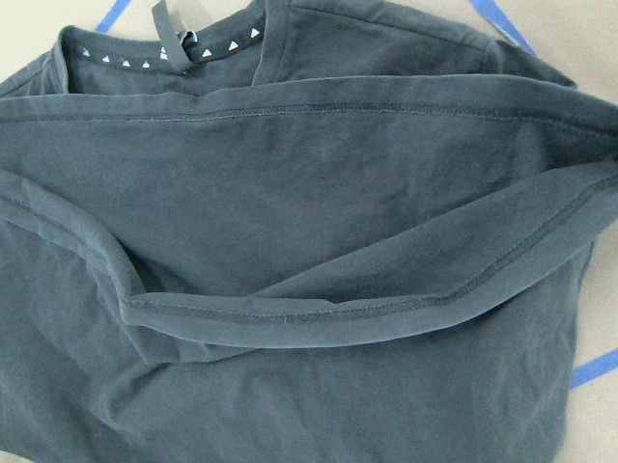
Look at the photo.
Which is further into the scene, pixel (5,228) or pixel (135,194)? pixel (5,228)
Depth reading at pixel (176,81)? 32.5 cm
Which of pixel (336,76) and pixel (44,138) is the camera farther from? pixel (44,138)
